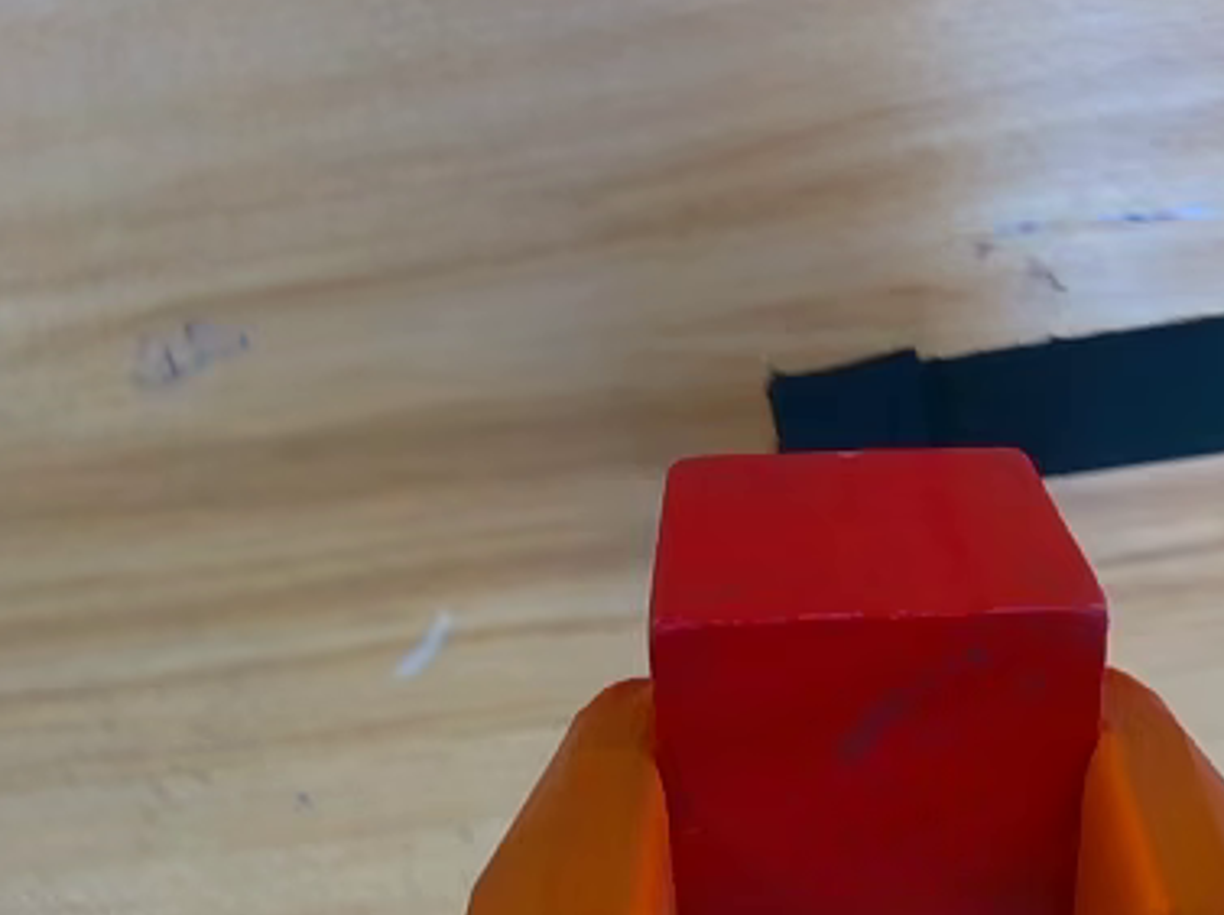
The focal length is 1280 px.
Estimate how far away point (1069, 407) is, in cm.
17.3
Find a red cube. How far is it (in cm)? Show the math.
Location: (874, 708)
Endpoints: (658, 716), (1099, 707)
Size in the image = sqrt((1099 - 658)**2 + (716 - 707)**2) = 441 px
Physical size ~ 3.9 cm
Depth = focal length * physical size / size in the image = 1280 * 3.9 / 441 = 11.3 cm
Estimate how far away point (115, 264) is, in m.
0.164
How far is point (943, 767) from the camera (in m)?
0.115
